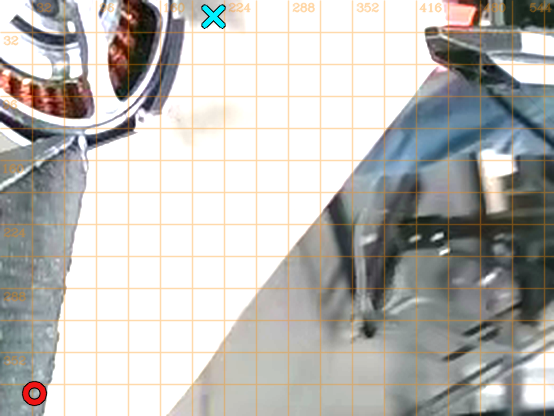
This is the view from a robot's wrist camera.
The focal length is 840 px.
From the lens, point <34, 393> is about nine centimetres away.
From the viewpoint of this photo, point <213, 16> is twenty-eight centimetres away.
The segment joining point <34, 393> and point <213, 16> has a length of twenty-one centimetres.
